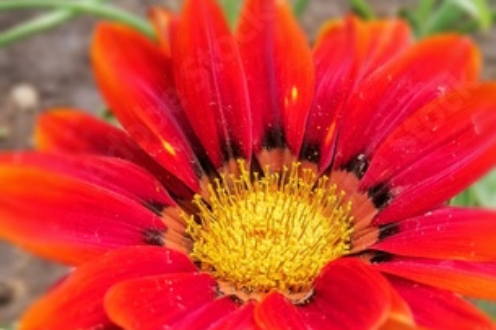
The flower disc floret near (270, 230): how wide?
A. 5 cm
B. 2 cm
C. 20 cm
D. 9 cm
B.
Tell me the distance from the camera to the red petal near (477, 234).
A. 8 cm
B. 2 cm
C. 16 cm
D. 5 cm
C.
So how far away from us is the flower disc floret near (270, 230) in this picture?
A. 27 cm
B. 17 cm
B.
